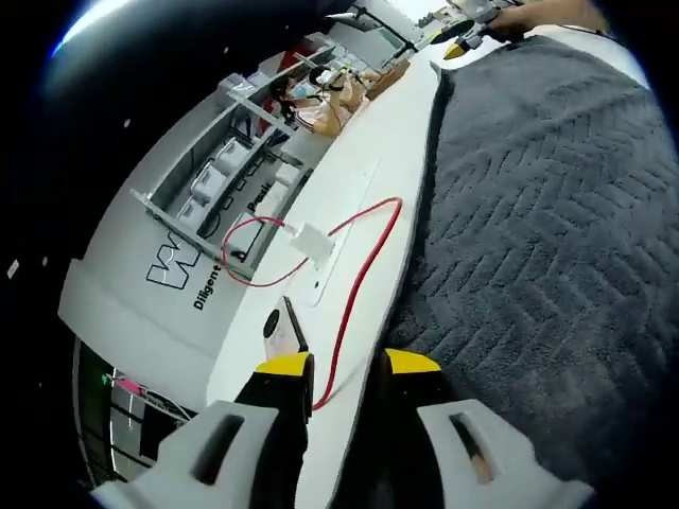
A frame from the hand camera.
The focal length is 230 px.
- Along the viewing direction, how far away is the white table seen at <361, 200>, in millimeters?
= 261
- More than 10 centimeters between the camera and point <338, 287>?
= Yep.
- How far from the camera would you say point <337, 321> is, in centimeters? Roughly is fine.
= 21
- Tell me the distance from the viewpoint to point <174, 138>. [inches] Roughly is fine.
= 65
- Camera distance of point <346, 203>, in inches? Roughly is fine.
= 12
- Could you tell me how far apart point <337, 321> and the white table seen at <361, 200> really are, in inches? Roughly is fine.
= 6
